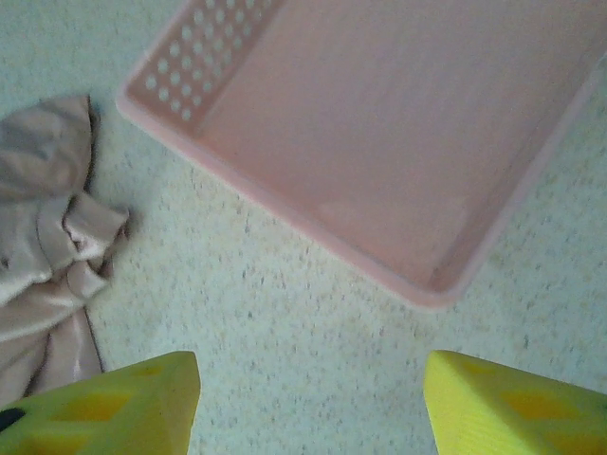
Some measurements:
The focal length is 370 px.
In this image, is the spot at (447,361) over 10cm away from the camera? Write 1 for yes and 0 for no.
0
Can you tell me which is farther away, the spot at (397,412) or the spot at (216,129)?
the spot at (216,129)
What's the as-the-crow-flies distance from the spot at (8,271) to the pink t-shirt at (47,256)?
2.7cm
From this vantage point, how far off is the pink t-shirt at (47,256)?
27.7cm
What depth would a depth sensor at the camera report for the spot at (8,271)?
26.8cm
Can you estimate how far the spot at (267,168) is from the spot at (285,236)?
6.0cm
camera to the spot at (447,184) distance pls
27.0cm
